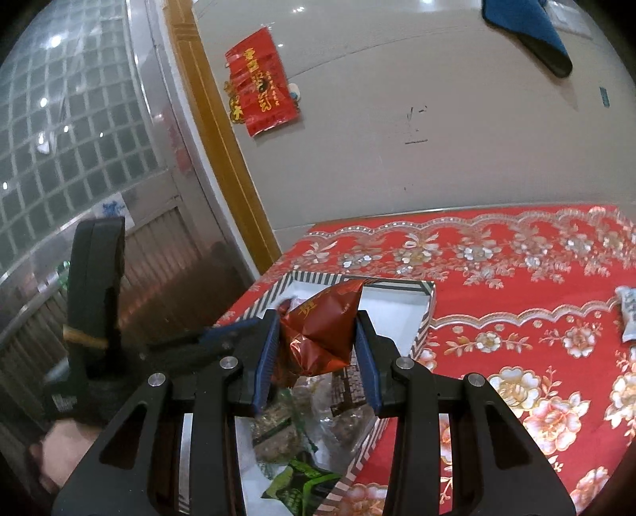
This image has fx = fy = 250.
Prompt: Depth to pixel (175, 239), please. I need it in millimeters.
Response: 519 millimeters

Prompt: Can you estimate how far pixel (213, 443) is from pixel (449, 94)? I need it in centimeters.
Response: 57.5 centimeters

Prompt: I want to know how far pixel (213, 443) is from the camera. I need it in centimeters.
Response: 4.2 centimeters

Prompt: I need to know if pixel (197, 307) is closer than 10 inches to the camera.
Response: Nope

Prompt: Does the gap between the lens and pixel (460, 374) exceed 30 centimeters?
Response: Nope

